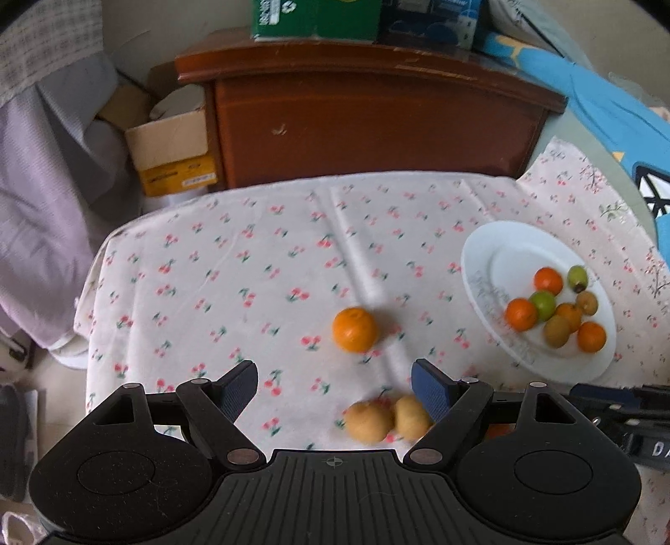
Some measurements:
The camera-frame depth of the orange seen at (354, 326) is 21.3 centimeters.
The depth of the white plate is 30.2 centimeters.
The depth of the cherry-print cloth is 25.2 centimeters.
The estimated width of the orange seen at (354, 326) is 3.2 centimeters.
